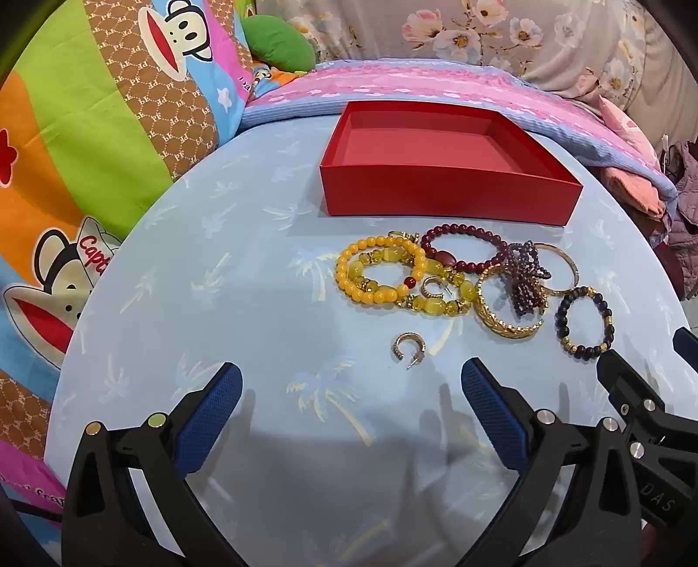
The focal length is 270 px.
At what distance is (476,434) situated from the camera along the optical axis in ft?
0.360

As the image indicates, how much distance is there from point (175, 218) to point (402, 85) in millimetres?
564

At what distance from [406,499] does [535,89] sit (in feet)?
4.475

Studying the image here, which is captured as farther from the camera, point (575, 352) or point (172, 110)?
point (172, 110)

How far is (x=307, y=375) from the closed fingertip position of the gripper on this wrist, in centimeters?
2.9

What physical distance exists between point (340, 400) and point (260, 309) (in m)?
0.082

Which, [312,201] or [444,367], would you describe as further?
[312,201]

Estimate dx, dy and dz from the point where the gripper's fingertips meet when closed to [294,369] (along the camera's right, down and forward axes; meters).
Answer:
(-0.030, 0.014, 0.013)

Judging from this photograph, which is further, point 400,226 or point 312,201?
point 312,201

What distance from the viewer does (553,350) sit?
0.431 ft

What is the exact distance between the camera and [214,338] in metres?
0.160

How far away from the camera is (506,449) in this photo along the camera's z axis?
0.063 m

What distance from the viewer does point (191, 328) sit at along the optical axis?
165mm

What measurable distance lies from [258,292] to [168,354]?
3.23 inches

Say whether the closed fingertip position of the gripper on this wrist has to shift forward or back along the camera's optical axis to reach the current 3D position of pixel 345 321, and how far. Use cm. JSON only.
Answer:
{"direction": "forward", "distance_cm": 3.1}

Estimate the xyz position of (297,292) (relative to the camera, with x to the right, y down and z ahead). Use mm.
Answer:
(-35, 6, 179)

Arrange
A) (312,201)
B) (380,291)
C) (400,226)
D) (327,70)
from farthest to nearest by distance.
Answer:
1. (327,70)
2. (312,201)
3. (400,226)
4. (380,291)

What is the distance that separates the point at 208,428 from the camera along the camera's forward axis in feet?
0.250

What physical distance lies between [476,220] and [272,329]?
0.615ft

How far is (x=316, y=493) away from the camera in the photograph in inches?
3.88

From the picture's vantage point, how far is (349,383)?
13.6 centimetres

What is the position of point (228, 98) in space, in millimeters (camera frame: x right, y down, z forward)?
(-237, -363, 395)

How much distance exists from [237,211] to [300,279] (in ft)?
0.410

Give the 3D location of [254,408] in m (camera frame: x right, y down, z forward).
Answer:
(-0.052, 0.069, 0.129)

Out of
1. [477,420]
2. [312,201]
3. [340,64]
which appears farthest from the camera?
[340,64]

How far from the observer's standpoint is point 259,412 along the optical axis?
127 millimetres

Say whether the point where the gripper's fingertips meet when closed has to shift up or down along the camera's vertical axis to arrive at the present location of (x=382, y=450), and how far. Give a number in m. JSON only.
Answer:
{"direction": "down", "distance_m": 0.046}
